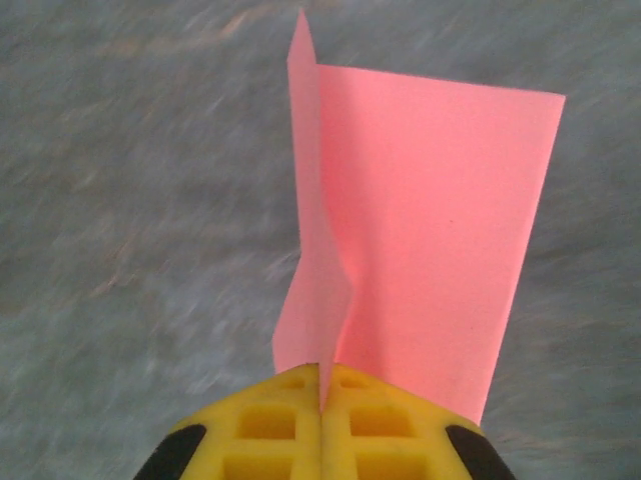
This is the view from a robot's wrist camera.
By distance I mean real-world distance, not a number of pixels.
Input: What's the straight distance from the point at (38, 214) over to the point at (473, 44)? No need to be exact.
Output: 284 mm
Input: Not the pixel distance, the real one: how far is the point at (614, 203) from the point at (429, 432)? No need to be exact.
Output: 200 mm
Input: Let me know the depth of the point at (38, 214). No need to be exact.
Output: 232 mm
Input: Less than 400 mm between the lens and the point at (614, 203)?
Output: Yes
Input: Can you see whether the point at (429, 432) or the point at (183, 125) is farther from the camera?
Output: The point at (183, 125)
